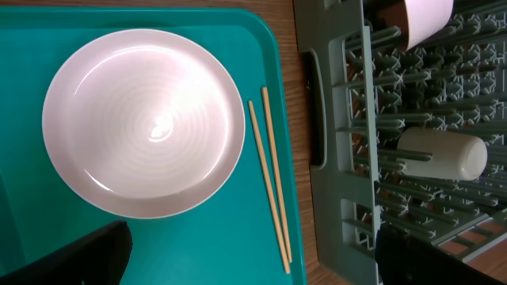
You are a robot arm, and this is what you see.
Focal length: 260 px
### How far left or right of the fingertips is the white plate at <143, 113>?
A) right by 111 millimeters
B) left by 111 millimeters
B) left by 111 millimeters

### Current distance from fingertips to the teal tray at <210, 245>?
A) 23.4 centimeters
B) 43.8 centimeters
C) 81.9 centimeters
A) 23.4 centimeters

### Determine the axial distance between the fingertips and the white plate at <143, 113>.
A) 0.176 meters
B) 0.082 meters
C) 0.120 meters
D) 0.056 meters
A) 0.176 meters

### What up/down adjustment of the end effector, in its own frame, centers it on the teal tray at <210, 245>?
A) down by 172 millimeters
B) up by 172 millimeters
A) down by 172 millimeters

